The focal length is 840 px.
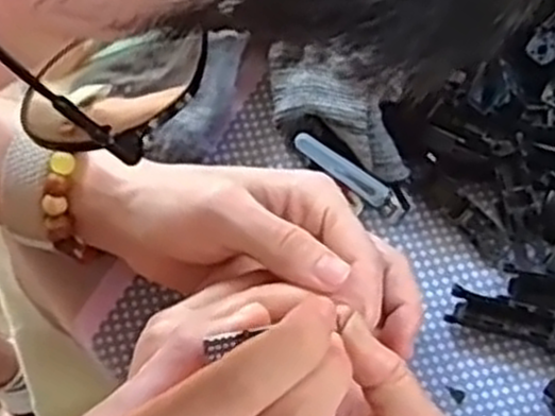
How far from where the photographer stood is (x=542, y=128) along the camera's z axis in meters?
0.415

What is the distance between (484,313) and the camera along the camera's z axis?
15.17 inches

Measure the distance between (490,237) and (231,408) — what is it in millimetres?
210

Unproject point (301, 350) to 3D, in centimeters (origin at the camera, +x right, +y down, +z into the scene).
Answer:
(0.7, 4.2, 24.3)

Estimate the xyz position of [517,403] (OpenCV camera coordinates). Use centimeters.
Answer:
(10.9, 8.9, 36.8)

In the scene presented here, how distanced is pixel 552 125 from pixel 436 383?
0.143m

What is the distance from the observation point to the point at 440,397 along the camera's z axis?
0.374 meters

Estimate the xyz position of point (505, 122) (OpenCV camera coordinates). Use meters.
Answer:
(0.115, -0.043, 0.420)

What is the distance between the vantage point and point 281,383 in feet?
0.791

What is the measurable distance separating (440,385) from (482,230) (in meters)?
0.081

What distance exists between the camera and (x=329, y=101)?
40.7 cm

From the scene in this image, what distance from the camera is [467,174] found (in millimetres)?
420

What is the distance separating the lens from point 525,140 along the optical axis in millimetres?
416

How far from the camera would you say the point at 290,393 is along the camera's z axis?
24.2cm

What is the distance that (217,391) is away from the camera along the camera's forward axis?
23.4cm

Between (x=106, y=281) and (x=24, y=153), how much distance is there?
3.02 inches
